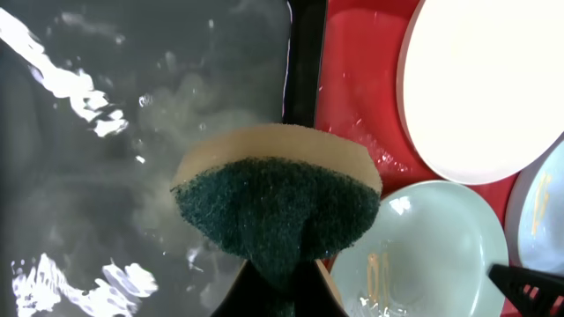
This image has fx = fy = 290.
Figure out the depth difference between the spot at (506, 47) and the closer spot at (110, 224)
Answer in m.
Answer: About 0.054 m
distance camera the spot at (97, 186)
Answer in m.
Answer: About 0.175 m
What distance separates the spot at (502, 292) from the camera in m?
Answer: About 0.254 m
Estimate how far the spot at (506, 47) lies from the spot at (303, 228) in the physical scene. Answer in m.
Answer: About 0.266 m
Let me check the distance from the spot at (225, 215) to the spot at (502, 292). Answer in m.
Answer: About 0.299 m
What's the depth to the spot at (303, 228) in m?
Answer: About 0.074 m
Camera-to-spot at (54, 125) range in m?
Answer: About 0.163 m
